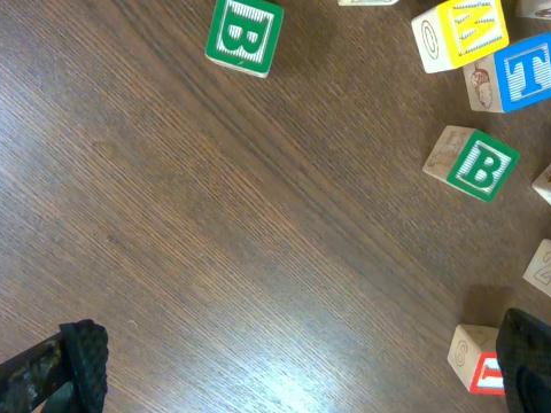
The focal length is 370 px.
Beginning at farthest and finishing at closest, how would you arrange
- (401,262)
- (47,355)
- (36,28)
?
(401,262)
(36,28)
(47,355)

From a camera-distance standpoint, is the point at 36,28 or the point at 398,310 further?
the point at 398,310

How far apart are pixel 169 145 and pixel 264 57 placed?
76mm

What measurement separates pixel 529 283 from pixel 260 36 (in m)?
0.23

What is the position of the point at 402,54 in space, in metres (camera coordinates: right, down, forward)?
(0.070, -0.084, 0.202)

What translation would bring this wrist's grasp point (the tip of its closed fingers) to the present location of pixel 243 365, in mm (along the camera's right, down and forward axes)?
(-24, 74, 159)

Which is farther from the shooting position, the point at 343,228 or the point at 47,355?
the point at 343,228

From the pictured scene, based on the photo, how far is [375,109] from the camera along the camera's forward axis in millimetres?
210

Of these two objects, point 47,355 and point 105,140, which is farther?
point 105,140

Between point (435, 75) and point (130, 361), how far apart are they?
26.2cm

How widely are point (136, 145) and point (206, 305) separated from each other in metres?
0.11

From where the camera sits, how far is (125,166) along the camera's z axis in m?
0.22

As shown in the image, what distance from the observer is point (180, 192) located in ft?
0.72

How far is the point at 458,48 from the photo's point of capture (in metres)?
0.17

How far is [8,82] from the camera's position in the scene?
20.3 cm

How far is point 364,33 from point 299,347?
0.20m

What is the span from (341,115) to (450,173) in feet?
0.22

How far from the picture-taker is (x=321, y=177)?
22.0cm

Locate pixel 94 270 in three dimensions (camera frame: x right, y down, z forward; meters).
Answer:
(-0.111, 0.039, 0.233)

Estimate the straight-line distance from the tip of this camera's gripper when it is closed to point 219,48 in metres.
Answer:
0.13

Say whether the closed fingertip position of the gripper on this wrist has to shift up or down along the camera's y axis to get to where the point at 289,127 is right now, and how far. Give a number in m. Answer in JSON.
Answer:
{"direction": "up", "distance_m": 0.078}

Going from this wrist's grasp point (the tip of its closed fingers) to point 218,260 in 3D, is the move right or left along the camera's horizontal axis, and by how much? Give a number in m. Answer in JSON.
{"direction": "left", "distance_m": 0.038}

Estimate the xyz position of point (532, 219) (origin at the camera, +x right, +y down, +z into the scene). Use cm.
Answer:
(16.4, 0.8, 23.0)

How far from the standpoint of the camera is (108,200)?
0.725ft

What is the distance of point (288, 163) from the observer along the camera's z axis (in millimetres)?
217

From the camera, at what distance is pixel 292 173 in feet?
0.72

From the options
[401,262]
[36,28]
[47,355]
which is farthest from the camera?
[401,262]
